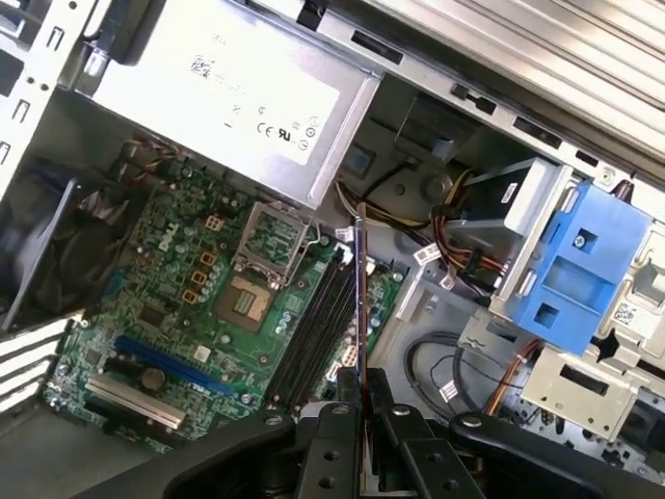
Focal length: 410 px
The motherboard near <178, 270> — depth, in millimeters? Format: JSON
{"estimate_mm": 356}
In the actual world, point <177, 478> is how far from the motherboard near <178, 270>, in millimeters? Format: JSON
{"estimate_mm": 295}
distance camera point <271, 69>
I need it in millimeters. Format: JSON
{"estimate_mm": 211}
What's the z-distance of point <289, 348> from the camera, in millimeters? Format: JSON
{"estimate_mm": 359}
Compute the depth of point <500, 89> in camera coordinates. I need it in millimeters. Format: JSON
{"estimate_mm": 200}
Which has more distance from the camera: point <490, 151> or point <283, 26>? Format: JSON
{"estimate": "point <490, 151>"}
